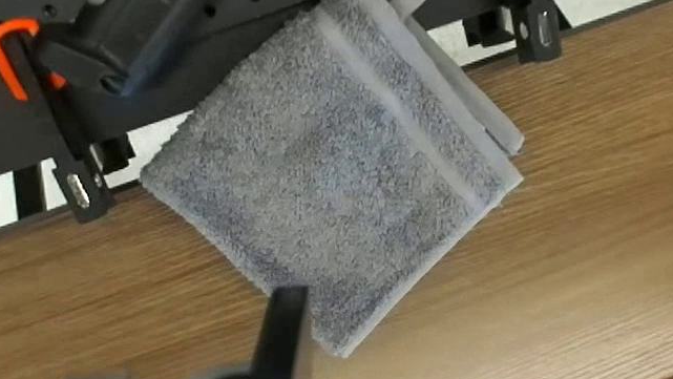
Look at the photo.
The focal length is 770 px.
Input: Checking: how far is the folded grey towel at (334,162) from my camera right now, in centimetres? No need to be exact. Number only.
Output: 47
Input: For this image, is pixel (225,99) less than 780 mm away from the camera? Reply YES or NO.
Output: YES
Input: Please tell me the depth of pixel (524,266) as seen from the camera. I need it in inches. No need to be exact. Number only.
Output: 21
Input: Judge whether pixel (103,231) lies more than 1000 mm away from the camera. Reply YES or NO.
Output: NO
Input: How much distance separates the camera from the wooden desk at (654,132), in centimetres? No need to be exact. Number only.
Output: 50
